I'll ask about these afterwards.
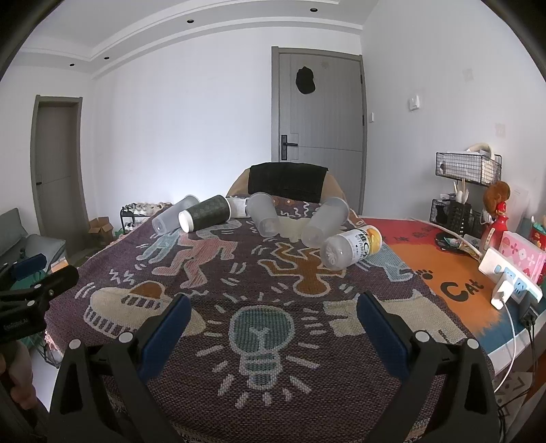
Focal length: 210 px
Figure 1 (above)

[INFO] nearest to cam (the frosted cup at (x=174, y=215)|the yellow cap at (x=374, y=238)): yellow cap
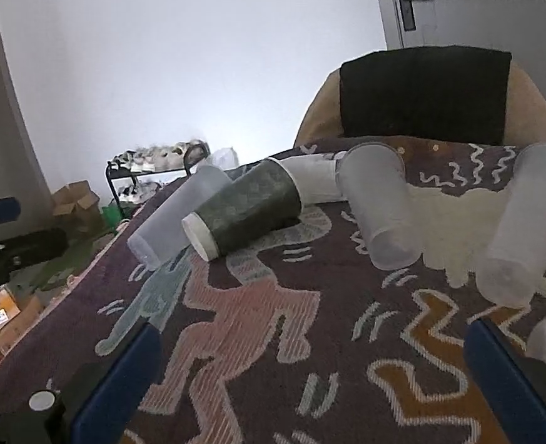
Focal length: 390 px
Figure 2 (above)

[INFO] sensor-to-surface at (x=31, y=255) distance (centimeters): 18
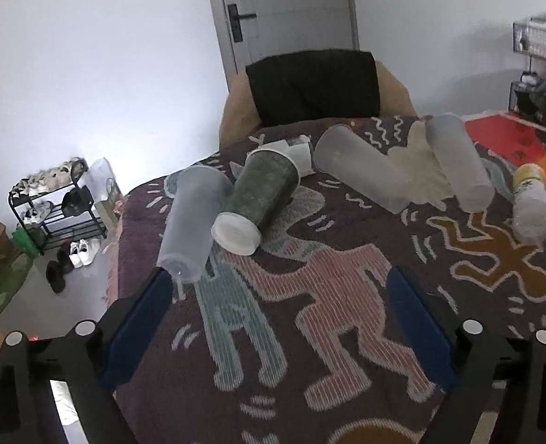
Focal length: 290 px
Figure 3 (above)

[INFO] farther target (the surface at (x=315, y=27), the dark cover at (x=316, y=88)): surface at (x=315, y=27)
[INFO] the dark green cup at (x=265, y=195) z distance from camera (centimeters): 36
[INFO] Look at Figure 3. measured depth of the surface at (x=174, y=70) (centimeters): 141
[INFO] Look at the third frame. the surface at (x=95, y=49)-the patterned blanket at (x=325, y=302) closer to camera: patterned blanket at (x=325, y=302)
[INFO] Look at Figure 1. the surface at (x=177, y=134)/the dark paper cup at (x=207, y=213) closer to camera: dark paper cup at (x=207, y=213)
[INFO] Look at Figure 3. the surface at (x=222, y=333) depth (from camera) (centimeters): 28
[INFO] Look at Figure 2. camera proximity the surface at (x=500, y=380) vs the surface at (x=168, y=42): surface at (x=500, y=380)
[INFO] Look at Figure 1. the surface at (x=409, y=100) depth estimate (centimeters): 90
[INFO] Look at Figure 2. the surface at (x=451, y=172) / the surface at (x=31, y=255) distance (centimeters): 51
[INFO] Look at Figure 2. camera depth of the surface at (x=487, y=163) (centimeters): 48
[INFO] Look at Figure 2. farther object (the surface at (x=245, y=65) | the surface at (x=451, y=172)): surface at (x=245, y=65)
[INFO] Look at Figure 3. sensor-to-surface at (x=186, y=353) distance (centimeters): 26
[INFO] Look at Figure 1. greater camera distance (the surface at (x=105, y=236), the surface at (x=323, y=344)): surface at (x=105, y=236)
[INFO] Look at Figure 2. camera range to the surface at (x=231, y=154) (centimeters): 206
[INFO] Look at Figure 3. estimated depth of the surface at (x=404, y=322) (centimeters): 9
